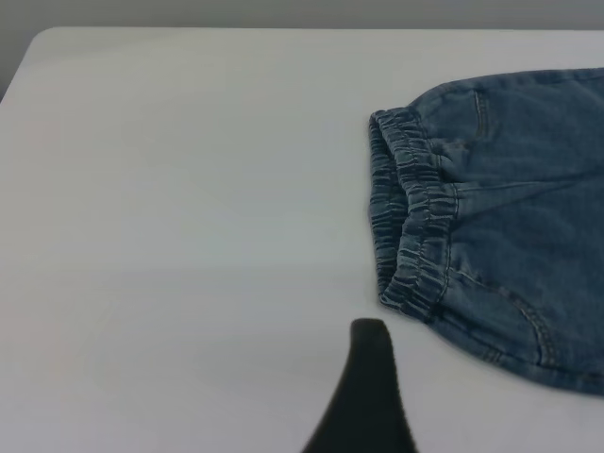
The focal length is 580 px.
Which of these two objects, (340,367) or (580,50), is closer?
(340,367)

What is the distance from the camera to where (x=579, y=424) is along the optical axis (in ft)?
1.399

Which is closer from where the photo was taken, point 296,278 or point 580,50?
point 296,278

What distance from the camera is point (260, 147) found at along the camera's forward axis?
597 millimetres

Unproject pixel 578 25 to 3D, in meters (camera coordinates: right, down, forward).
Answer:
(0.361, -0.279, 0.782)

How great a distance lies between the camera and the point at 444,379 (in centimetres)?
44.5

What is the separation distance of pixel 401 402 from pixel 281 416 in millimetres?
90

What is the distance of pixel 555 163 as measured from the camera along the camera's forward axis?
0.574m

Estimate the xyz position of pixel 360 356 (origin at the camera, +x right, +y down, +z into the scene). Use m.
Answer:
(0.010, 0.024, 0.111)

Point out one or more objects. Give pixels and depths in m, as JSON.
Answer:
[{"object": "waistband", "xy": [411, 212], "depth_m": 0.526}]

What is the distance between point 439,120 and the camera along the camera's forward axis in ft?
2.010

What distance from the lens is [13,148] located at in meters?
0.598

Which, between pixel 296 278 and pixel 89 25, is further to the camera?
pixel 89 25

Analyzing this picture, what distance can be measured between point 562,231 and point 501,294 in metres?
0.095

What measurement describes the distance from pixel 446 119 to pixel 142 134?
32.1cm

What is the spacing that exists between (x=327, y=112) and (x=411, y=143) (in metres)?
0.104

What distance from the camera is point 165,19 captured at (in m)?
0.756

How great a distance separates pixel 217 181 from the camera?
568mm
